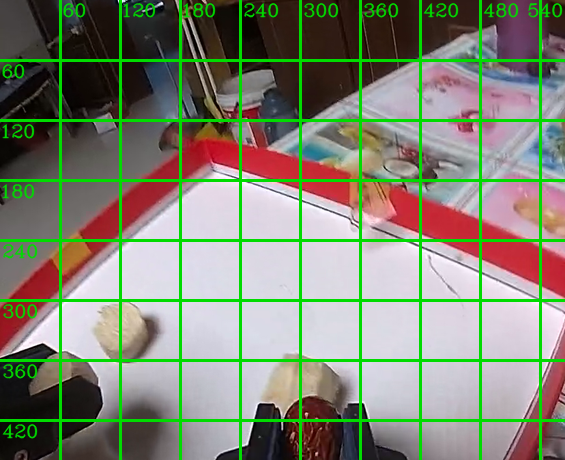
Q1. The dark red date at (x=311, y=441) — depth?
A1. ~10 cm.

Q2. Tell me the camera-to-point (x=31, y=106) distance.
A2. ~336 cm.

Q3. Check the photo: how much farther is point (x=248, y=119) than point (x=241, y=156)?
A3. ~155 cm.

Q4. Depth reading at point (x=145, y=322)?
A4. ~21 cm.

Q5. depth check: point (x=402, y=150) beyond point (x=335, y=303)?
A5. Yes.

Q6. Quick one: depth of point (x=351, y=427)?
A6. ~10 cm.

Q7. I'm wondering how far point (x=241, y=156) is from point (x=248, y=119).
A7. ~162 cm.

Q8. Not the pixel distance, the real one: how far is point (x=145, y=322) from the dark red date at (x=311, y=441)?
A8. ~14 cm.

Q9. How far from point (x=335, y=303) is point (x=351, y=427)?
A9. ~10 cm.

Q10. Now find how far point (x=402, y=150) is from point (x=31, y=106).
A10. ~410 cm.

